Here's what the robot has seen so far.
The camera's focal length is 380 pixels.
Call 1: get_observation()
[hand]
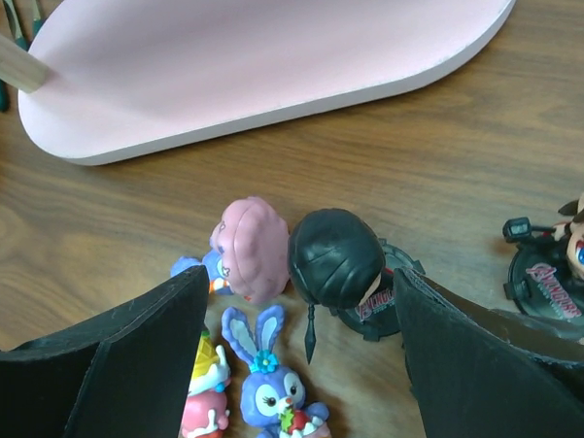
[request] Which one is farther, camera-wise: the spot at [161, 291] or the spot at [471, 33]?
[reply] The spot at [471, 33]
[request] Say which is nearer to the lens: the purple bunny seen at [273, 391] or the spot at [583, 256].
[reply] The spot at [583, 256]
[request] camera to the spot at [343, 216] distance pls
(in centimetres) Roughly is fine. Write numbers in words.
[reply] Fifteen centimetres
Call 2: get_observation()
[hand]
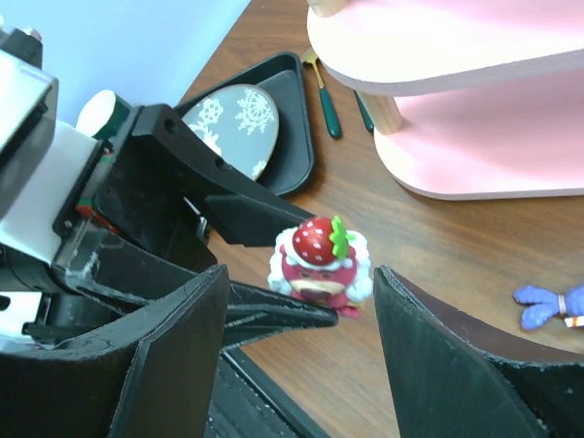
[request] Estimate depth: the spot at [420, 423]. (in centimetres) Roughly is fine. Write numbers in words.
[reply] Nine centimetres
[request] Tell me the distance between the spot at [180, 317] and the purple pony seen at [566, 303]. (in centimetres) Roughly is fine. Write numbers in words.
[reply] Thirty-one centimetres
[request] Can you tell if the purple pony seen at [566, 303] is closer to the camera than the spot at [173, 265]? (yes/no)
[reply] No
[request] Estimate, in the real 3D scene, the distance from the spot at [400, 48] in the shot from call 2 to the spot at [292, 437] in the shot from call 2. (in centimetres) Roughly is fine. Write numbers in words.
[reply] Thirty-five centimetres
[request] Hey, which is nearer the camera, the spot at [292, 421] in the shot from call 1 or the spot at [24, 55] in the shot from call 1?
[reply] The spot at [292, 421] in the shot from call 1
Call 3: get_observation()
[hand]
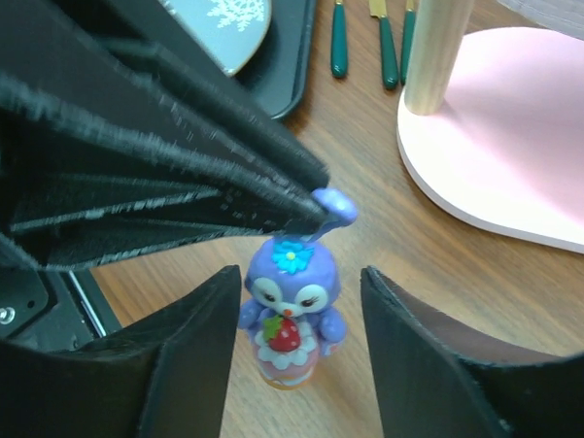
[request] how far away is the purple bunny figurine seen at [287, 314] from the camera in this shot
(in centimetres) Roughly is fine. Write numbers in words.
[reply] Fourteen centimetres
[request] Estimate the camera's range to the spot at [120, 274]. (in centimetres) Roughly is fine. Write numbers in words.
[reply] Thirty-two centimetres
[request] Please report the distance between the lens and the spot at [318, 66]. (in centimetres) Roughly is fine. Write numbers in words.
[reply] Thirty-six centimetres
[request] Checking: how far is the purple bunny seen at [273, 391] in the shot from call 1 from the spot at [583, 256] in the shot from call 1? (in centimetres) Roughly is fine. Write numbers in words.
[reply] Fifteen centimetres
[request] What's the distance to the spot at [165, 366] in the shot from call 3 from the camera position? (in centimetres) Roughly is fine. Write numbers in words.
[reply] Seven centimetres
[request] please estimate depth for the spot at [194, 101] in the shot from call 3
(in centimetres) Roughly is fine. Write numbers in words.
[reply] Nine centimetres
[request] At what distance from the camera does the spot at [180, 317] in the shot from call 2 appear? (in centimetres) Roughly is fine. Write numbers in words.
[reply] Nine centimetres
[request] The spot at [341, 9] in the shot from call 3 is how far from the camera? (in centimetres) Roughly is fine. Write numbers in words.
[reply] Thirty-seven centimetres
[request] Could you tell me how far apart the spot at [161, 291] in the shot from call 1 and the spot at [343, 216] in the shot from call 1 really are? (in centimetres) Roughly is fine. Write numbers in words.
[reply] Seven centimetres
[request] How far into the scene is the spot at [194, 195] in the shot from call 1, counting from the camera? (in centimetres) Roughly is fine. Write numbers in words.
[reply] Twenty-eight centimetres
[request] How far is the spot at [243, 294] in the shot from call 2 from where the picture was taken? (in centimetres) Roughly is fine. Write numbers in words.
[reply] Seventeen centimetres
